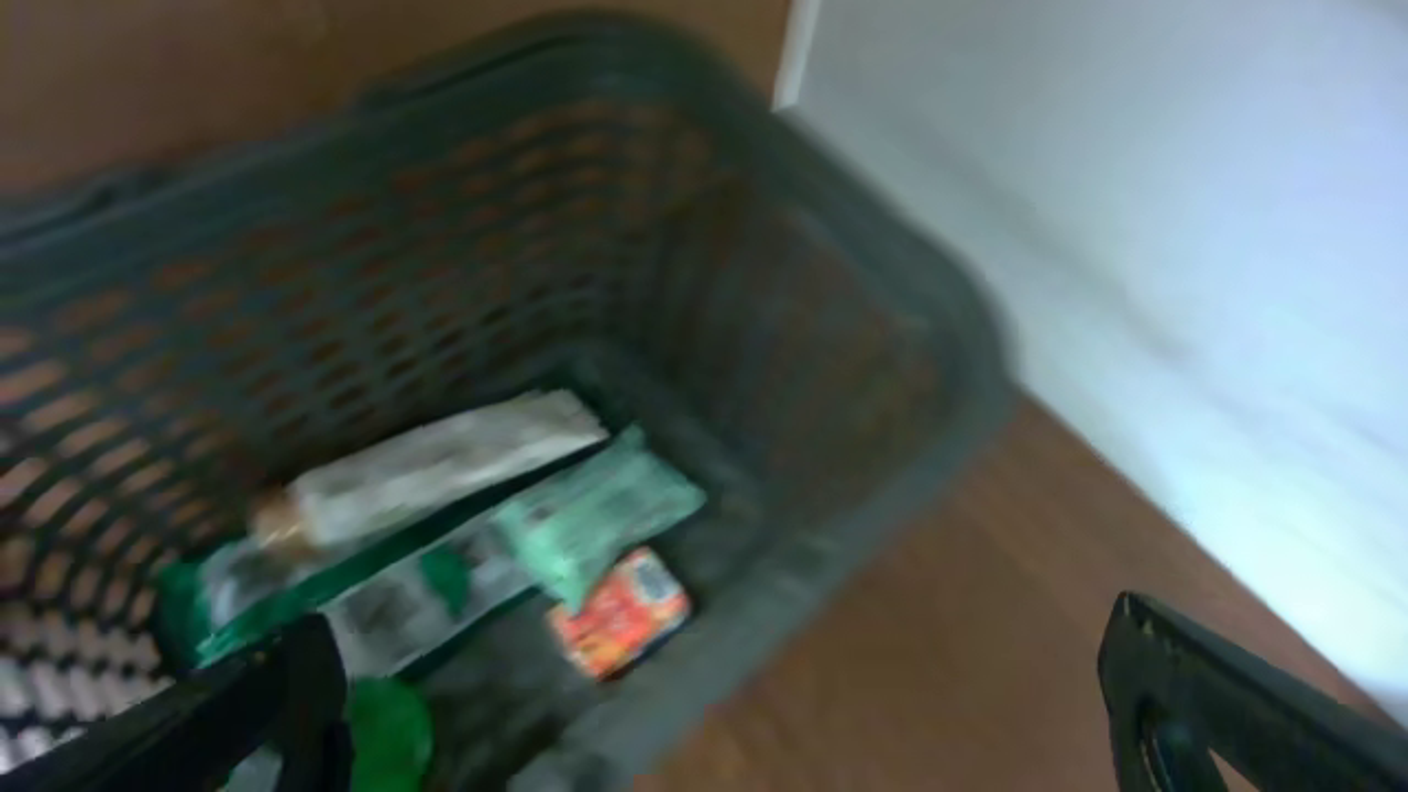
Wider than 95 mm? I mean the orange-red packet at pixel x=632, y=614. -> no
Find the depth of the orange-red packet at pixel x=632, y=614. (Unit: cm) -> It's about 45.3 cm away.
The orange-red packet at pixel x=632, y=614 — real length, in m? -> About 0.077 m.
